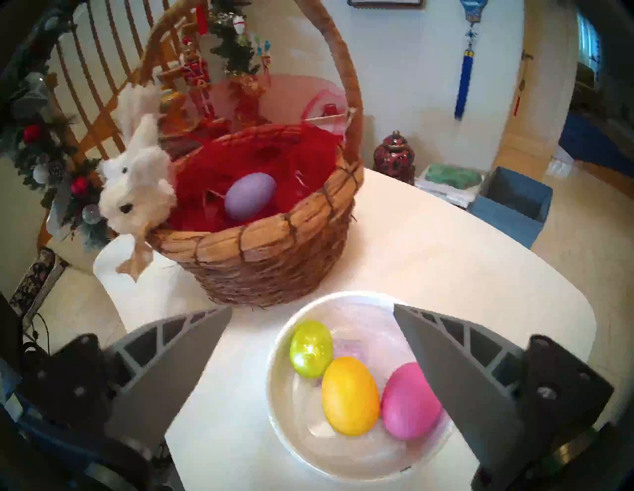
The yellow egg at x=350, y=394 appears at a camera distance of 15.1 centimetres.
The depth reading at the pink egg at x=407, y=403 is 14.7 centimetres.
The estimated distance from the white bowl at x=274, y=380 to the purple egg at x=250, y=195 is 15.2 centimetres.
